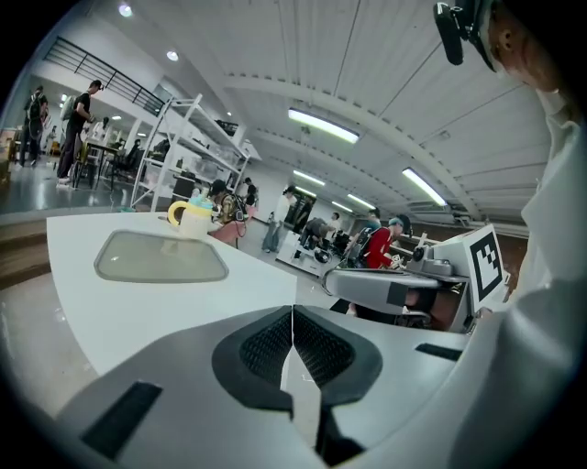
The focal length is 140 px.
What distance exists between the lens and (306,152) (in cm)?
344.3

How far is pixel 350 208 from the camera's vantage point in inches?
180.01

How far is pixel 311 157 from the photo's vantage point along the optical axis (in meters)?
3.77

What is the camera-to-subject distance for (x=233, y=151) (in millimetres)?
2330

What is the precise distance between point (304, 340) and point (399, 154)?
3.03 m

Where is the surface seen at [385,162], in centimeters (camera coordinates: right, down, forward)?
(199.2, -159.0, 244.4)

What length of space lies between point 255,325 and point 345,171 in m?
4.45

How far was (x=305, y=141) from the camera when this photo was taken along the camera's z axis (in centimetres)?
312.3

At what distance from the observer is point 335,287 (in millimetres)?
122

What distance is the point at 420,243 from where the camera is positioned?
2640 millimetres

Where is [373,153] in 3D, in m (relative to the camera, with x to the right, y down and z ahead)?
(1.667, -1.715, 2.369)

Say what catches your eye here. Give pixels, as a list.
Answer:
- tray (160, 257)

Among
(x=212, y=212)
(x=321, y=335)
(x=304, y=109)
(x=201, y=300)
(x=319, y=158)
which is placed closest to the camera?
(x=321, y=335)

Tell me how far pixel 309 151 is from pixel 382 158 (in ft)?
6.16

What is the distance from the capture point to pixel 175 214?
0.47 m

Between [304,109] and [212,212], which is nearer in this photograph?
[212,212]

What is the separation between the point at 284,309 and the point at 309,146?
404.8 cm

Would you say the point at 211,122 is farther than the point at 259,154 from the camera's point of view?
No
